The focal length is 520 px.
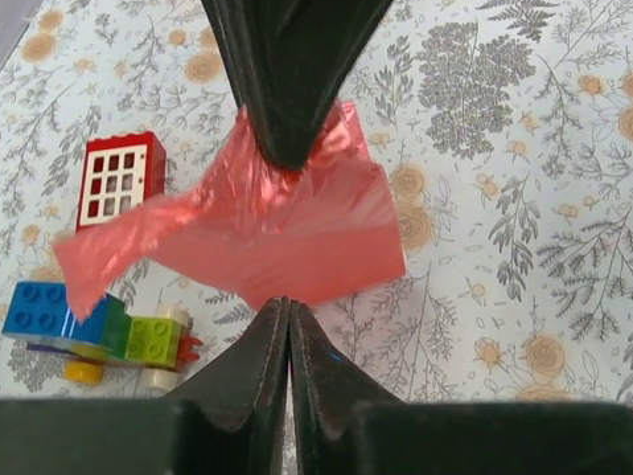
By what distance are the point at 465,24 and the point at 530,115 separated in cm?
12.0

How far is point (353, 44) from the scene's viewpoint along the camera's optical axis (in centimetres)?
14.9

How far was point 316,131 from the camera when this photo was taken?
0.495ft

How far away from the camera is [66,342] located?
304mm

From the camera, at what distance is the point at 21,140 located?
511mm

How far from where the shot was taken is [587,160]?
0.438 m

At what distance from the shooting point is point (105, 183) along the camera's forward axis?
43.8cm

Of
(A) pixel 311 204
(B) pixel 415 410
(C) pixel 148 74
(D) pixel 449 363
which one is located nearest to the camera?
(B) pixel 415 410

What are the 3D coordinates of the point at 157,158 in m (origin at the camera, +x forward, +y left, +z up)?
(0.464, 0.143, 0.071)

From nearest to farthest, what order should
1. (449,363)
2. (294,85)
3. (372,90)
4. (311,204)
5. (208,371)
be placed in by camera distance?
(208,371), (294,85), (311,204), (449,363), (372,90)

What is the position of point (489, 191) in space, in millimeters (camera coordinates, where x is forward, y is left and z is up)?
(435, -143, 38)

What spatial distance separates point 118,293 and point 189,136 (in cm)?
16.1

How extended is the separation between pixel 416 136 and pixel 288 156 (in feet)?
1.101

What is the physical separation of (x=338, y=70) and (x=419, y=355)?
281 millimetres

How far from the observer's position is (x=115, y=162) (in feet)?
1.465

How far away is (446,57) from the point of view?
49.8 cm

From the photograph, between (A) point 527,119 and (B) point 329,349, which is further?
(A) point 527,119

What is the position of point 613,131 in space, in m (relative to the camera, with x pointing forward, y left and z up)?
(0.447, -0.251, 0.089)

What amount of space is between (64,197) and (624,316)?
1.578ft

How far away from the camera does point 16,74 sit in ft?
1.807

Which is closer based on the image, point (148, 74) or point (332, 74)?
point (332, 74)

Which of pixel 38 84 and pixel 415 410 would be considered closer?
pixel 415 410

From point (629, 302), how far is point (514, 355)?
0.095 metres
